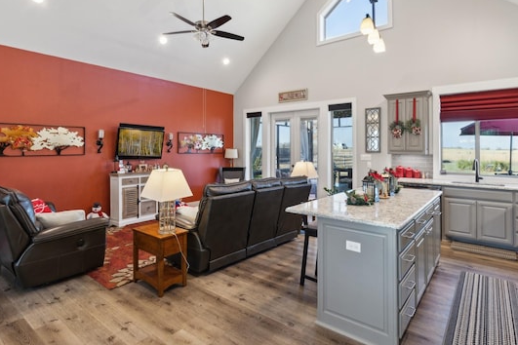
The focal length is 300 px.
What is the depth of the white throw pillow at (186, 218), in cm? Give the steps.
Edges: (186, 205), (186, 229)
Actual size ~ 29.3 cm
Apparent size = 229 - 205 = 24 px
Distance from the camera = focal length * actual size / apparent size = 300 * 29.3 / 24 = 366.2 cm
